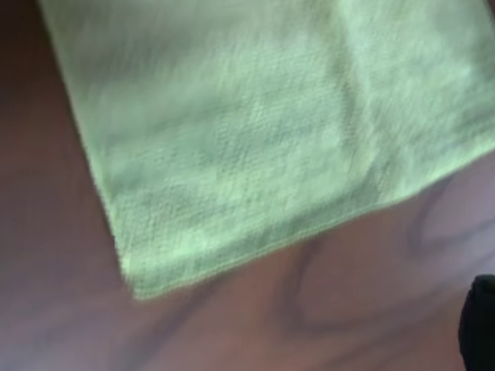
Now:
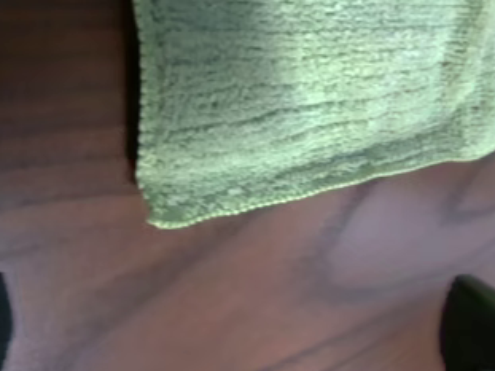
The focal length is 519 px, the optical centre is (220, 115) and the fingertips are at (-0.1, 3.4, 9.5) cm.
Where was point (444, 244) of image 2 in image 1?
[421, 273]
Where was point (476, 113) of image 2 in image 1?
[385, 171]
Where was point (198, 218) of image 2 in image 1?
[166, 290]
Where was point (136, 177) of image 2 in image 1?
[121, 276]
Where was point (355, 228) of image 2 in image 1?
[314, 276]
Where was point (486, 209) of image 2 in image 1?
[457, 236]
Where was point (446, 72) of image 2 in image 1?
[347, 150]
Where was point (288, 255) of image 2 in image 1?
[258, 305]
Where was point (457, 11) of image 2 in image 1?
[339, 108]
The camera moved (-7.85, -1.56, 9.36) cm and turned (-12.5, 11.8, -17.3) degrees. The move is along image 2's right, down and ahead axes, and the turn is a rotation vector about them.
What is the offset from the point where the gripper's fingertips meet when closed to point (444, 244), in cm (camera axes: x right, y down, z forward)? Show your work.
Same point in image 1: (421, 273)
Lens distortion: small
Corrected for the turn = (421, 273) rotated by (12.5, -11.8, 17.3) degrees = (266, 184)
Parallax in x = 266 - 444 = -178 px
Pixels from centre = 266 - 220 = 46 px
Depth = (focal length * move right - pixels from centre * move ahead) / parallax = (519 * (-7.85) - 46 * 9.36) / (-178) = (-4074.15 - 430.56) / (-178) = -4504.71 / (-178) = 25.3 cm
Right of the camera = (x - centre x) * depth / focal length = (444 - 220) * 25.3 / 519 = 10.9 cm
Down from the camera = (y - centre y) * depth / focal length = (244 - 115) * 25.3 / 519 = 6.3 cm
Offset = (right, down, depth) - fingertips = (10.9, 6.3, 25.3) - (-0.1, 3.4, 9.5) = (11.0, 2.9, 15.8) cm
Would the fingertips close on that exact spot? no
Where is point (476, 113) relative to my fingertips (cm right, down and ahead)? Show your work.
Same point in image 1: (385, 171)
Lens distortion: small
Corrected for the turn = (385, 171) rotated by (12.5, -11.8, 17.3) degrees = (267, 87)
Parallax in x = 267 - 476 = -209 px
Pixels from centre = 267 - 220 = 47 px
Depth = (focal length * move right - pixels from centre * move ahead) / parallax = (519 * (-7.85) - 47 * 9.36) / (-209) = (-4074.15 - 439.92) / (-209) = -4514.07 / (-209) = 21.6 cm
Right of the camera = (x - centre x) * depth / focal length = (476 - 220) * 21.6 / 519 = 10.7 cm
Down from the camera = (y - centre y) * depth / focal length = (113 - 115) * 21.6 / 519 = -0.1 cm
Offset = (right, down, depth) - fingertips = (10.7, -0.1, 21.6) - (-0.1, 3.4, 9.5) = (10.8, -3.5, 12.1) cm
Would the fingertips close on that exact spot? no
